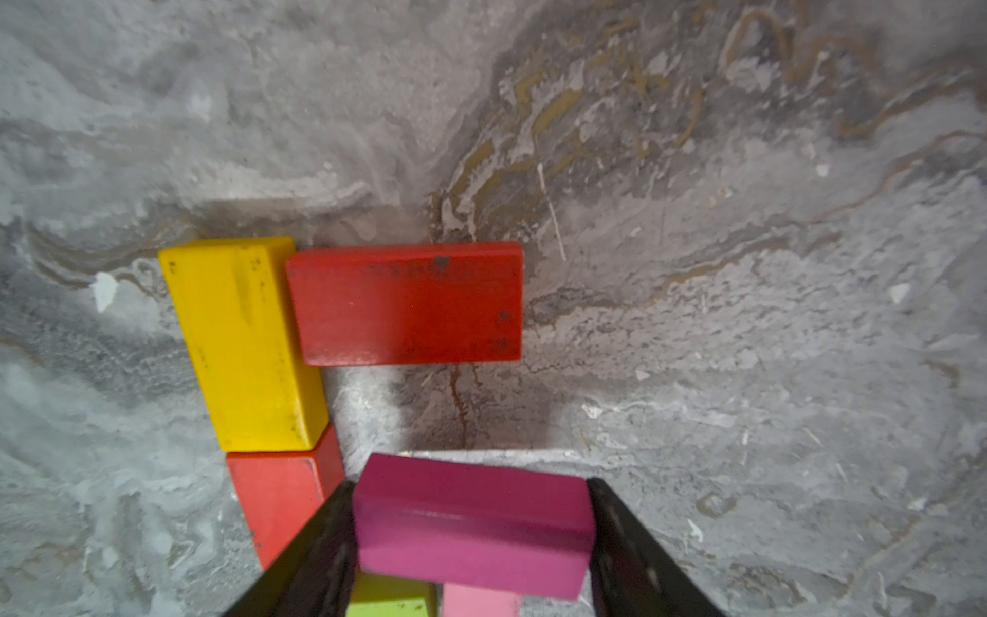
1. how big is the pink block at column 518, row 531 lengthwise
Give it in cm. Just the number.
5.9
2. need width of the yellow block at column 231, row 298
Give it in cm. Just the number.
3.1
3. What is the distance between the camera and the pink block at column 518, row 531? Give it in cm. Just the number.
8.2
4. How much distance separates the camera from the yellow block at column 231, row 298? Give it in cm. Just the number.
9.2
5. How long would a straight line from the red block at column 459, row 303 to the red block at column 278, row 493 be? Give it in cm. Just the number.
8.5
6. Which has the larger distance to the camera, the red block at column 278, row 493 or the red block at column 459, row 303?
red block at column 278, row 493
